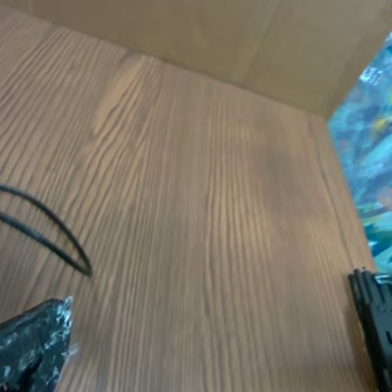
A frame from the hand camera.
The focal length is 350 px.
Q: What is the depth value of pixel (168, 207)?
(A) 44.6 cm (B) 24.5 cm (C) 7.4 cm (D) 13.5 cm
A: (A) 44.6 cm
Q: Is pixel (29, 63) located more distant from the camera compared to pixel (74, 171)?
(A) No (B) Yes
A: (B) Yes
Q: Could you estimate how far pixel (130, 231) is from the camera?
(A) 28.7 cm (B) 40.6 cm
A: (B) 40.6 cm
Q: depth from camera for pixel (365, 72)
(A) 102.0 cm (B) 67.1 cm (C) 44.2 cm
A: (B) 67.1 cm
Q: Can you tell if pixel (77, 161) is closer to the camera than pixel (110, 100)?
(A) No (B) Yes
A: (B) Yes
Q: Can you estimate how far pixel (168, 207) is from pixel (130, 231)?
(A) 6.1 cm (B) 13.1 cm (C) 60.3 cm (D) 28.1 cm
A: (A) 6.1 cm
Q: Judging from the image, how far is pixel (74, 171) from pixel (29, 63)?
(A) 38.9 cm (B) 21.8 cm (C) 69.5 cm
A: (B) 21.8 cm
